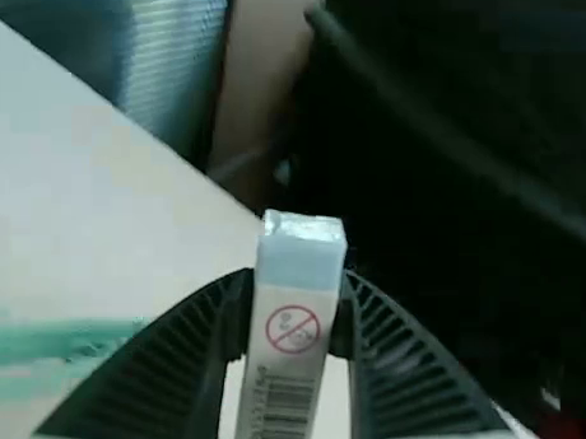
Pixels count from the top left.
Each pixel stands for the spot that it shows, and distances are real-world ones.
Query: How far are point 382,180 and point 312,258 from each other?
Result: 475 millimeters
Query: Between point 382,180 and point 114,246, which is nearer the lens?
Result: point 114,246
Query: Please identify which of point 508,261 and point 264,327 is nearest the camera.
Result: point 264,327
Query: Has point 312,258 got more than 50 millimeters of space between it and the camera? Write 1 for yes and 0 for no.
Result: 1
